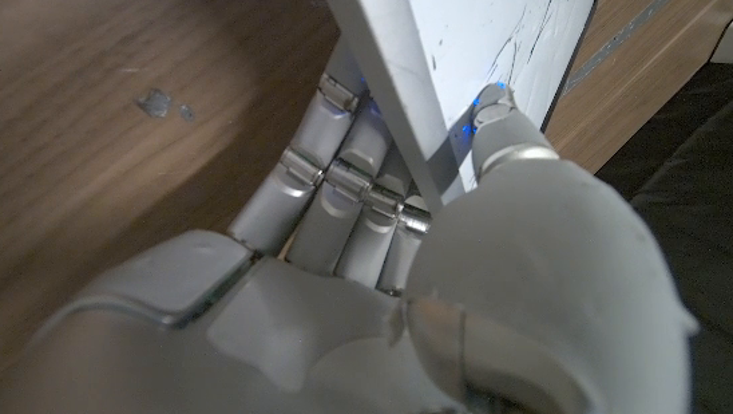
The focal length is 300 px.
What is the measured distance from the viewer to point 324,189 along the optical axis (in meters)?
0.10

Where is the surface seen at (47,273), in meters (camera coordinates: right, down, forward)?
(-0.170, 0.033, 0.161)

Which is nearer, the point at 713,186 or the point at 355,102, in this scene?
the point at 355,102

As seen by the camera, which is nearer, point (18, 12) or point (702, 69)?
point (18, 12)

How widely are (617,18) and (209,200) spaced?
49.0 cm

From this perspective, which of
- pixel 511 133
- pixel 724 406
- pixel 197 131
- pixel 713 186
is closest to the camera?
pixel 511 133

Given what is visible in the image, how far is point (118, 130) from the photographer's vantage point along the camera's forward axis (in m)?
0.15

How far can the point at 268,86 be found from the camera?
176 mm

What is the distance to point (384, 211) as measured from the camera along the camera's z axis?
110 millimetres

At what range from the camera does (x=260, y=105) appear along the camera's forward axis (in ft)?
0.59

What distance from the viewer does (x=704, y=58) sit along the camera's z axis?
0.66 m

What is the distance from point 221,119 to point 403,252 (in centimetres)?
12.8

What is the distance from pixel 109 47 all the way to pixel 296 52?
0.09 metres

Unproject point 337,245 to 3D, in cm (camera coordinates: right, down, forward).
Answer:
(-1.0, 1.3, 10.6)

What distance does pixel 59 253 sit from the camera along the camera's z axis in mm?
160

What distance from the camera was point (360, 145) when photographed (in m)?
0.10

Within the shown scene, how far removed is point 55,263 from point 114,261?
0.02 meters

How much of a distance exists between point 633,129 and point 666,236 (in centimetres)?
26.8

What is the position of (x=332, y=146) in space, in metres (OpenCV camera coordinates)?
(-0.012, -0.019, 0.103)

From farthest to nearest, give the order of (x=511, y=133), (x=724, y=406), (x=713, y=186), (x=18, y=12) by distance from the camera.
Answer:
1. (x=713, y=186)
2. (x=724, y=406)
3. (x=18, y=12)
4. (x=511, y=133)

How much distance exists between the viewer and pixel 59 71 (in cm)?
12.8

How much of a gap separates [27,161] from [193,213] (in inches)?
2.81

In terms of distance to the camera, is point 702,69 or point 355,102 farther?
point 702,69
